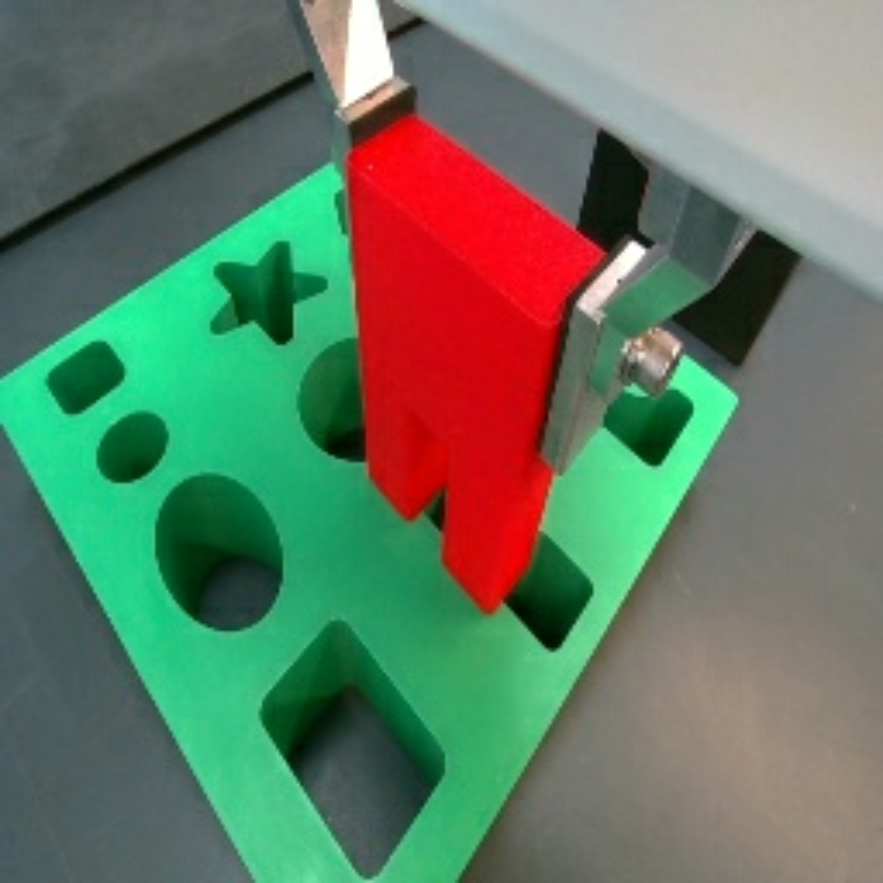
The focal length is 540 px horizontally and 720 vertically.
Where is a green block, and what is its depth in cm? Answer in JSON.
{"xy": [184, 429], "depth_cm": 21.8}
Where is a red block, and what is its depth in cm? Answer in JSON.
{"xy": [463, 284], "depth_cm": 11.8}
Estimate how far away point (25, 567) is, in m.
0.241
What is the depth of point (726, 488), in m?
0.277
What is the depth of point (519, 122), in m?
0.439
